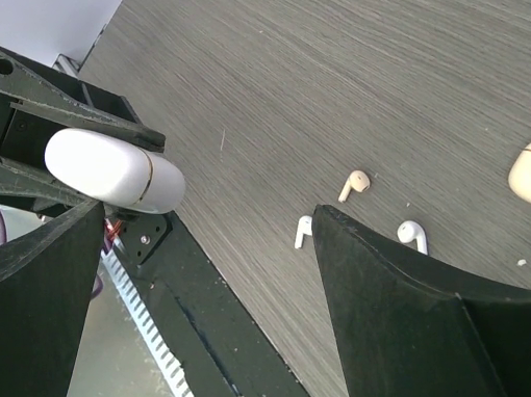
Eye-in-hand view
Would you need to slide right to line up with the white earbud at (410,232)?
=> Yes.
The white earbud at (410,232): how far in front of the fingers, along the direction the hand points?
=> 7.6 cm.
